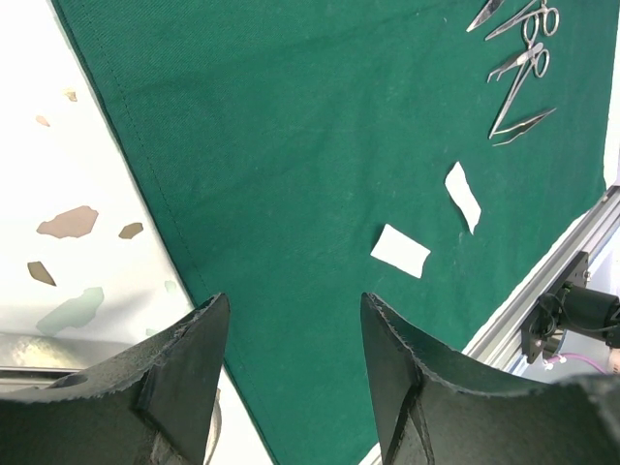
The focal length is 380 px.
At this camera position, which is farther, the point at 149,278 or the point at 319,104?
the point at 319,104

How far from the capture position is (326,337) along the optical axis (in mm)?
249

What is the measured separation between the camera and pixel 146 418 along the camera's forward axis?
7.2 cm

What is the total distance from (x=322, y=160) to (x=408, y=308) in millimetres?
149

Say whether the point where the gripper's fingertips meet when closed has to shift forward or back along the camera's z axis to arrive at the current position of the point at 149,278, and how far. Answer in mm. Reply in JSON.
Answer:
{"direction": "forward", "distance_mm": 23}

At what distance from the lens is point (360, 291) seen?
261mm

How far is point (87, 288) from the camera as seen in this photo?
0.155 metres

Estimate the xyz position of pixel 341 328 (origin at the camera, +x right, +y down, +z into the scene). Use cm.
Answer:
(1.7, 6.3, 25.7)

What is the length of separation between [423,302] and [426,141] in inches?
5.15

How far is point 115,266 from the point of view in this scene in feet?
0.527

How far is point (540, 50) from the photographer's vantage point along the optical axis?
360mm

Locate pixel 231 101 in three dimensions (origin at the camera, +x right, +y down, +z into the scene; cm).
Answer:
(-4.0, -6.3, 17.6)

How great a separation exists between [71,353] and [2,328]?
0.026 m

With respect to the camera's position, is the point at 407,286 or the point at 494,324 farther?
the point at 494,324

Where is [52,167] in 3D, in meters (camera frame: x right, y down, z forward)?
(-0.099, -0.026, 0.140)

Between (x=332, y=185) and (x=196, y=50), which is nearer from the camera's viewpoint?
(x=196, y=50)

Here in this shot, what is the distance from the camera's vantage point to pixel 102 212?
0.503ft

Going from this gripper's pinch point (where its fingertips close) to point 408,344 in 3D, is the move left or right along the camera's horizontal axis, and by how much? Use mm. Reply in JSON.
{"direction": "right", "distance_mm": 31}

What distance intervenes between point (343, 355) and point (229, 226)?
0.131m

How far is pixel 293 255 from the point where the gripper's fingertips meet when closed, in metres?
0.071

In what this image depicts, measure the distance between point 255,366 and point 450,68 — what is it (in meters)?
0.248

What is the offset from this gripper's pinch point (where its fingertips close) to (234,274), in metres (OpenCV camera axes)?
(-0.034, -0.004, 0.048)

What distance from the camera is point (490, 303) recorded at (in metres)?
0.394

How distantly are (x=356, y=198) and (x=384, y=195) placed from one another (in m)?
0.026

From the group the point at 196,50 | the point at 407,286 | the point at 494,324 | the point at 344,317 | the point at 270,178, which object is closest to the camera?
the point at 196,50

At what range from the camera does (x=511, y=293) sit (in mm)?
423

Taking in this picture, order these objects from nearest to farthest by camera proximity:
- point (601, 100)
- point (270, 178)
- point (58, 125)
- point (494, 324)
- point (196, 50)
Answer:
point (58, 125)
point (196, 50)
point (270, 178)
point (494, 324)
point (601, 100)
